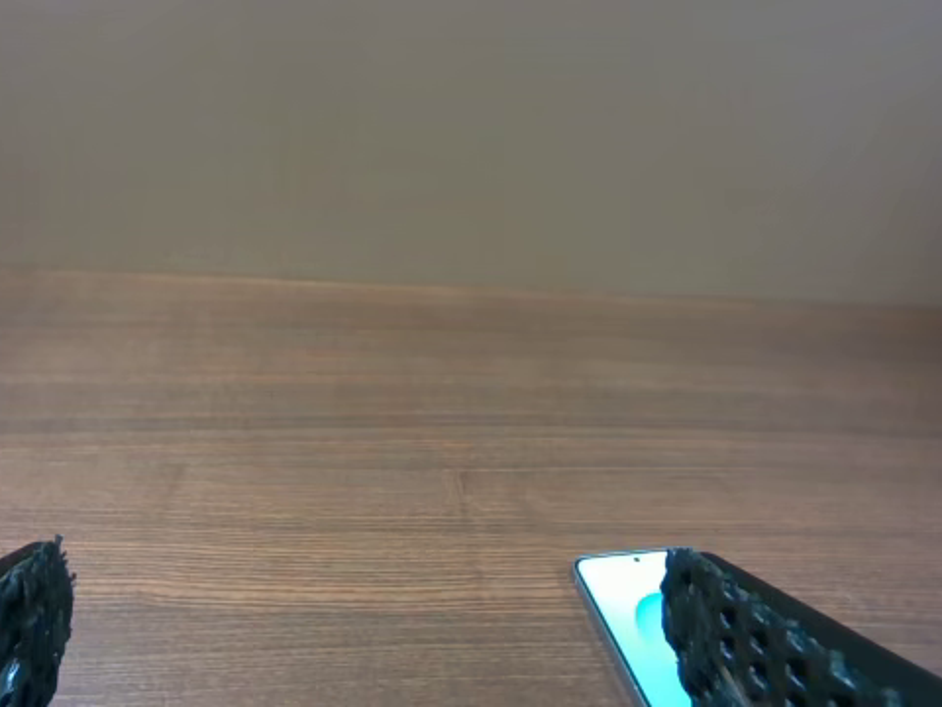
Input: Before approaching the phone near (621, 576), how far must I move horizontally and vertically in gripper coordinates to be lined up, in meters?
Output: Move 0.119 meters right and 0.163 meters down.
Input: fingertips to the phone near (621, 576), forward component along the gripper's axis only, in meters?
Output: Approximately 0.162 meters.
